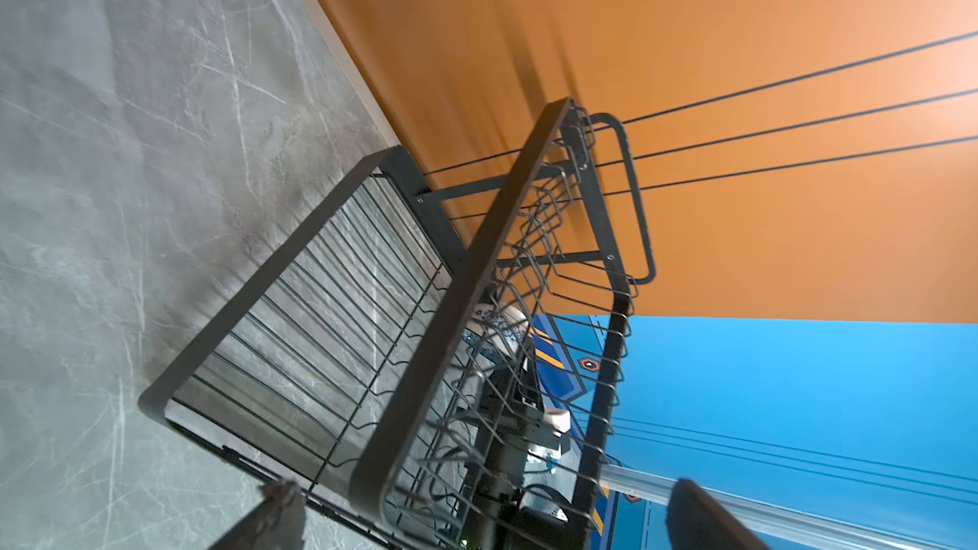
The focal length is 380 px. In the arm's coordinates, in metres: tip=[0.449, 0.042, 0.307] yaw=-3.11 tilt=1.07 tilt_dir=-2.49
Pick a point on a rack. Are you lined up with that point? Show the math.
Rack: at (366, 379)
Spot straight below the gripper: (124, 386)
Gap right in the picture ≈ 0.197 m
Gap up in the picture ≈ -0.021 m
Picture right, in the arm's axes = (cos(yaw), sin(yaw)) = (cos(-3.11), sin(-3.11)) = (-1.000, -0.032)
Picture up, in the arm's axes = (-sin(yaw), cos(yaw)) = (0.032, -1.000)
Move = gap right × picture right + gap up × picture up = 0.197 × (-1.000, -0.032) + (-0.021) × (0.032, -1.000) = (-0.198, 0.015) m
Target = tip + move = (0.449, 0.042) + (-0.198, 0.015) = (0.251, 0.057) m
Distance to move = √((-0.198)² + 0.015²) = 0.199 m
Lined up (within 0.02 m)? 0.199 ≥ 0.02, so no
